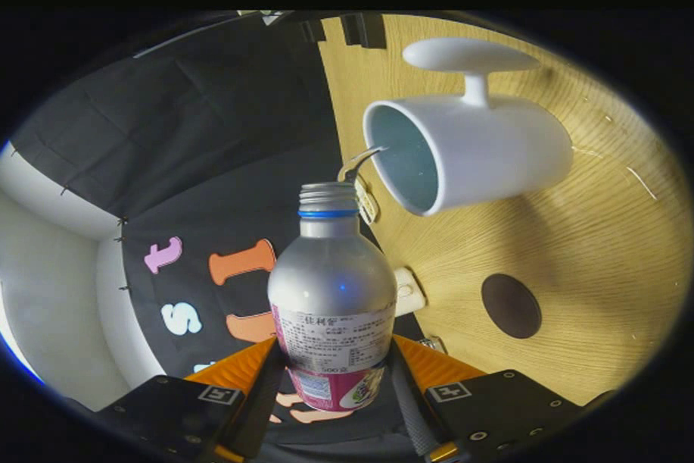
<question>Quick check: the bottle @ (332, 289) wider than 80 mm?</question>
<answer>no</answer>
